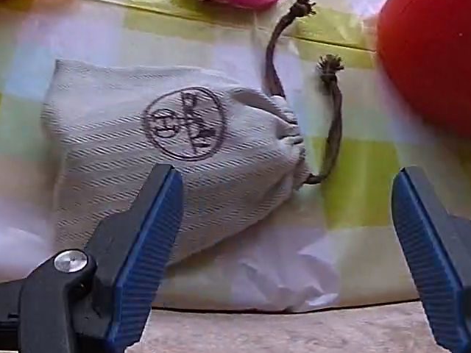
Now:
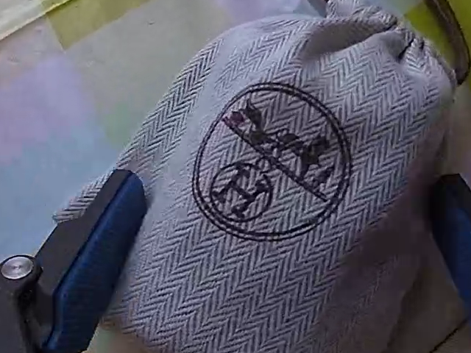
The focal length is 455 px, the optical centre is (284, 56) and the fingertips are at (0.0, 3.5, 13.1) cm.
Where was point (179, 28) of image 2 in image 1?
[186, 58]
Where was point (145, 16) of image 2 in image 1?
[174, 43]
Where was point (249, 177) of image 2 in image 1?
[172, 120]
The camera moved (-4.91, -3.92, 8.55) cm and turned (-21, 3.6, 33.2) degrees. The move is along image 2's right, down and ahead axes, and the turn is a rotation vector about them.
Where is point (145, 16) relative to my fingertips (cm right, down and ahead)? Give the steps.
Match in image 1: (174, 43)
Lens distortion: too large to triangulate
Depth by eye ≈ 15.6 cm
Right of the camera ≈ -5.0 cm
Down from the camera ≈ -1.4 cm
Offset = (right, down, depth) - fingertips = (-5.0, -1.4, 15.6) - (0.0, 3.5, 13.1) = (-5.0, -4.9, 2.5) cm
Would closing now pinch that exact spot? no
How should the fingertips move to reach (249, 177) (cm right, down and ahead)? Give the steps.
Match in image 1: (172, 120)
Lens distortion: small
Corrected for the turn = (172, 120) rotated by (21, -3.6, -33.2) degrees = (150, 21)
Disparity in y = 21 - 177 = -156 px
Pixels from centre = 21 - 56 = -35 px
Depth = (focal length * move down - pixels from centre * move ahead) / disparity = (455 * (-3.92) - (-35) * 8.55) / (-156) = (-1783.6 - (-299.25)) / (-156) = -1484.35 / (-156) = 9.5 cm
Right of the camera = (x - centre x) * depth / focal length = (249 - 284) * 9.5 / 455 = -0.7 cm
Down from the camera = (y - centre y) * depth / focal length = (177 - 56) * 9.5 / 455 = 2.5 cm
Offset = (right, down, depth) - fingertips = (-0.7, 2.5, 9.5) - (0.0, 3.5, 13.1) = (-0.7, -1.0, -3.6) cm
Would closing now pinch that exact spot? maybe
